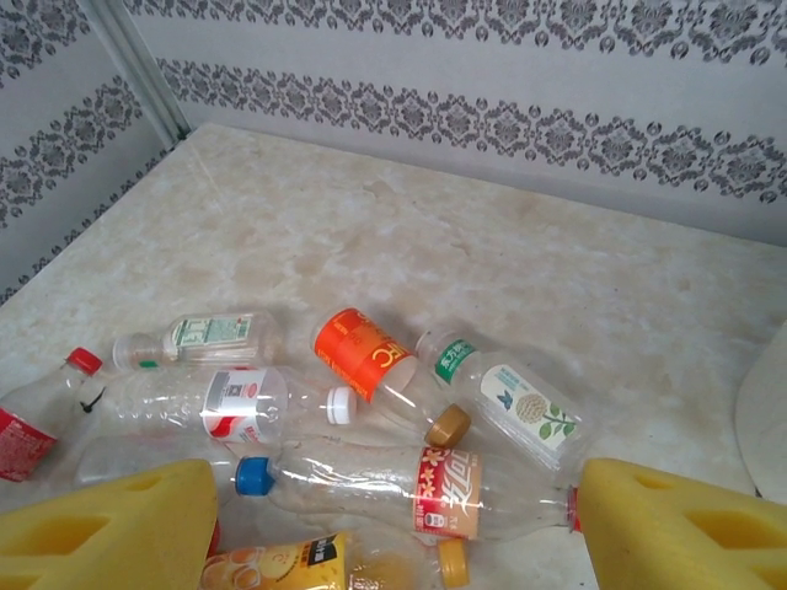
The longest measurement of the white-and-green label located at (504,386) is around 0.08 meters.
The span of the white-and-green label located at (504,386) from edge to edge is 0.03 meters.
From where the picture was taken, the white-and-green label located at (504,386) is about 0.38 meters away.
